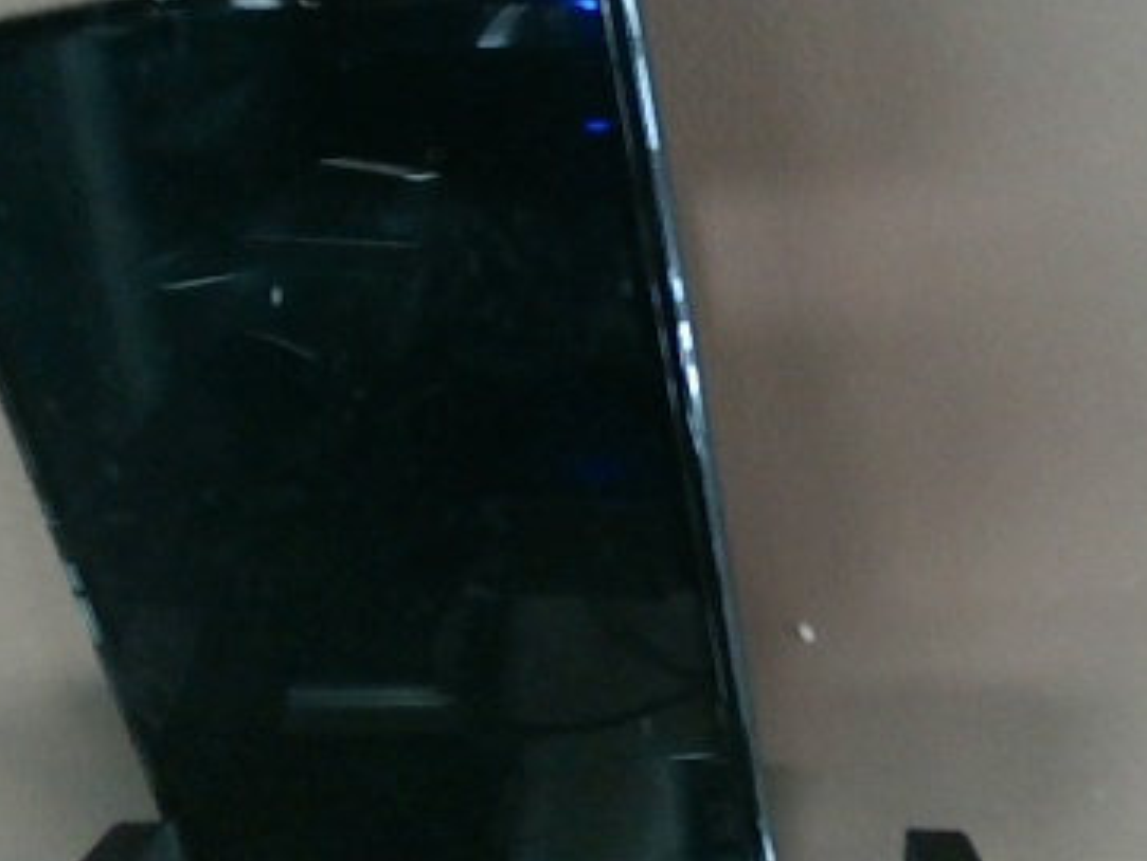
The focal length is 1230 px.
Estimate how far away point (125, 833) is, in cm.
14.1
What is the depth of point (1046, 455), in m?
0.144
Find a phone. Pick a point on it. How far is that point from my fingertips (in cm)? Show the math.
Where the fingertips would meet: pixel (553, 856), depth ≈ 16.4 cm
Phone: pixel (312, 236), depth ≈ 11.5 cm
Forward = object depth − fingertip depth = 11.5 − 16.4 = -4.9 cm
Right of the fingertips ≈ -1.9 cm
Down from the fingertips ≈ -7.6 cm
Total distance = √(forward² + right² + down²) = √((-4.9)² + (-1.9)² + (-7.6)²) = 9.2 cm
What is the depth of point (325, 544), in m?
0.127
